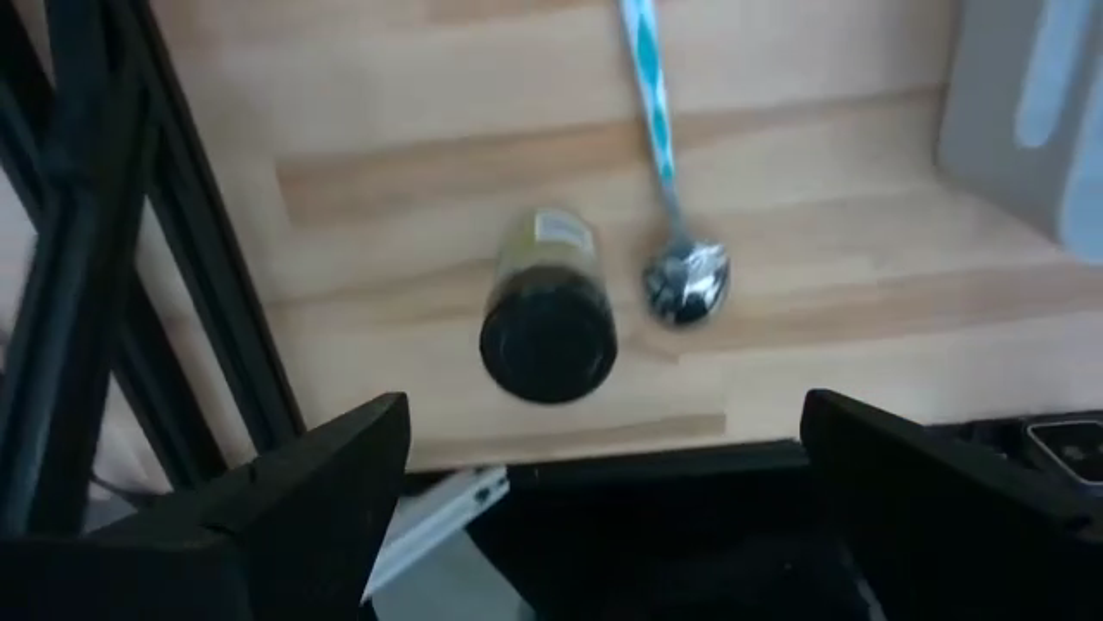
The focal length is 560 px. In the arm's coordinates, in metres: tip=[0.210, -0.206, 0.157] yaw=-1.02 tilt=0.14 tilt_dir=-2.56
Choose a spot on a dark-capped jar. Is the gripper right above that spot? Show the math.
Dark-capped jar: pixel (550, 325)
Where the gripper would land: (577, 184)
Offset right in the image ≈ -0.013 m
Offset up in the image ≈ -0.017 m
Image right, in the arm's axes = (cos(yaw), sin(yaw)) = (cos(-1.02), sin(-1.02)) = (0.523, -0.852)
Image up, in the arm's axes = (-sin(yaw), cos(yaw)) = (0.852, 0.523)
Move = offset right · image right + offset up · image up = -0.013 · (0.523, -0.852) + (-0.017) · (0.852, 0.523) = (-0.021, 0.002) m
Goal = tip + move = (0.210, -0.206) + (-0.021, 0.002) = (0.189, -0.204) m
Length of the move = √((-0.021)² + 0.002²) = 0.021 m
Lined up (within 0.02 m)? 0.021 ≥ 0.02, so no
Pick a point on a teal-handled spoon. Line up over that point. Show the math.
Teal-handled spoon: pixel (685, 282)
Where the gripper would land: (577, 184)
Offset right in the image ≈ 0.053 m
Offset up in the image ≈ -0.046 m
Image right, in the arm's axes = (cos(yaw), sin(yaw)) = (cos(-1.02), sin(-1.02)) = (0.523, -0.852)
Image up, in the arm's axes = (-sin(yaw), cos(yaw)) = (0.852, 0.523)
Move = offset right · image right + offset up · image up = 0.053 · (0.523, -0.852) + (-0.046) · (0.852, 0.523) = (-0.011, -0.069) m
Goal = tip + move = (0.210, -0.206) + (-0.011, -0.069) = (0.199, -0.275) m
Length of the move = √((-0.011)² + (-0.069)²) = 0.070 m
Lined up before the move (within 0.02 m)? 0.070 ≥ 0.02, so no
